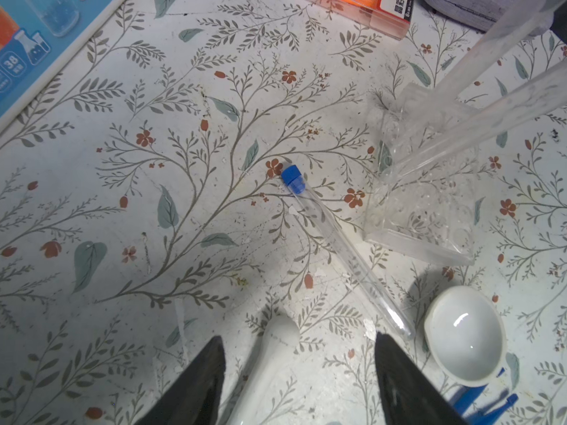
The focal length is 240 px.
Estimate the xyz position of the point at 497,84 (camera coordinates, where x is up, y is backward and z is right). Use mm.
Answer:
(139, -260, 249)

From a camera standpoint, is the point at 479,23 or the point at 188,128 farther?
the point at 479,23

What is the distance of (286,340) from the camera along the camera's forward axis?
0.16 metres

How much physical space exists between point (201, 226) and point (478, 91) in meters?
0.32

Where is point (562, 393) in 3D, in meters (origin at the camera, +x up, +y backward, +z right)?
(-0.148, -0.190, 0.243)

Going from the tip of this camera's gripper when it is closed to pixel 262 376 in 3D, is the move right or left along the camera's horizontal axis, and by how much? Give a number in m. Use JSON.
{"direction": "left", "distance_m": 0.019}

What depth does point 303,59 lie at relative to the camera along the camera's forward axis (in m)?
0.24

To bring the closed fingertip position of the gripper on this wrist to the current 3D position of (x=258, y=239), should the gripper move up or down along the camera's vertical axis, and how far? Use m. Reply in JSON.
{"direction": "up", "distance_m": 0.030}

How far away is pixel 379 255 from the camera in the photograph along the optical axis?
201mm

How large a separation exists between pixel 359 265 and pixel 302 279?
0.154 feet

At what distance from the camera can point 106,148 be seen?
197 mm

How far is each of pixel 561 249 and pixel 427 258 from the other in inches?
6.08

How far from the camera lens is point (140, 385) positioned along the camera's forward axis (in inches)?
6.48

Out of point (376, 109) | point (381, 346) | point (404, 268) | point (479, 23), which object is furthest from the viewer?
point (479, 23)

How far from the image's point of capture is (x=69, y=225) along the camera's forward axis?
182mm

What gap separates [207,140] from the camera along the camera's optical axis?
0.21m

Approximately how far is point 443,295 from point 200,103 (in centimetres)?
25.0

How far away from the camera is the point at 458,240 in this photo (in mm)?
211

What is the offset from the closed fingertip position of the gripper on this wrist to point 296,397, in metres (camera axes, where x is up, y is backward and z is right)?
(-0.074, -0.078, 0.004)

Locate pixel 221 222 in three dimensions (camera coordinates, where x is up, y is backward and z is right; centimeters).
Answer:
(-0.7, -19.4, -4.8)

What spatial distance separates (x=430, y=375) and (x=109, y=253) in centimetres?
26.1

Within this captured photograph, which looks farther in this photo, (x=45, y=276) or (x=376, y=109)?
(x=376, y=109)

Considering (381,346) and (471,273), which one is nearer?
(381,346)

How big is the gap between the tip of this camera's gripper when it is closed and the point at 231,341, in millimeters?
99

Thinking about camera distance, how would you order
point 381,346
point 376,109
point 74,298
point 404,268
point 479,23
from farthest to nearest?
point 479,23 > point 376,109 > point 404,268 > point 74,298 > point 381,346

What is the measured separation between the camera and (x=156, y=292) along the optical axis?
17.8 cm

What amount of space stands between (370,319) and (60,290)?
0.733 feet
